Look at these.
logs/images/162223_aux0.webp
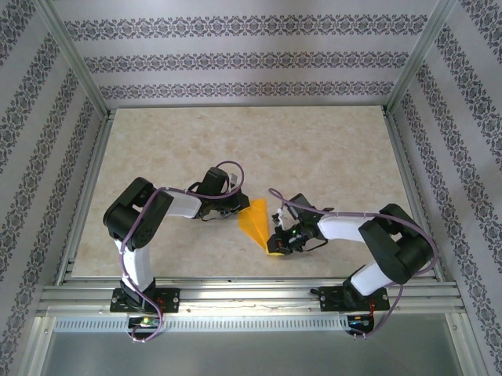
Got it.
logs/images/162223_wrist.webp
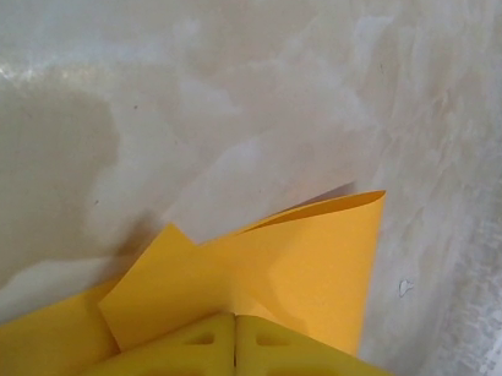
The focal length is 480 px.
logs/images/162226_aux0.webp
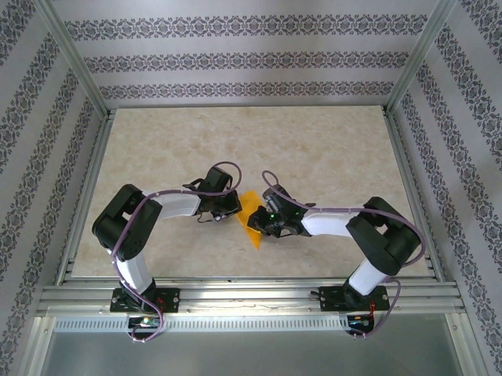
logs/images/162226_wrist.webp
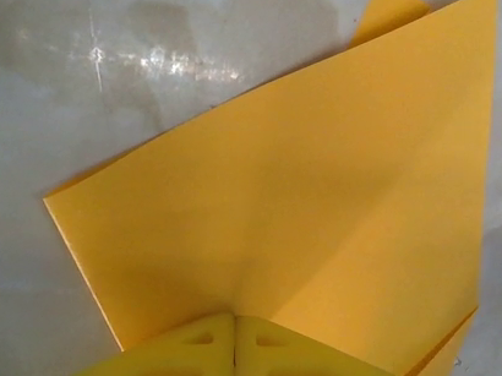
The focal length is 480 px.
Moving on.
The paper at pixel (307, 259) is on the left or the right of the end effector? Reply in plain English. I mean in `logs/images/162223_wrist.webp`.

Relative to the gripper, the paper at pixel (307, 259) is on the right.

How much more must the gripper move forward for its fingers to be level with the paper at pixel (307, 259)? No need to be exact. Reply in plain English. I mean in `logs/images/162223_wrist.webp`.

Only counting the approach direction, the paper at pixel (307, 259) is forward of the fingertip plane by 2cm.

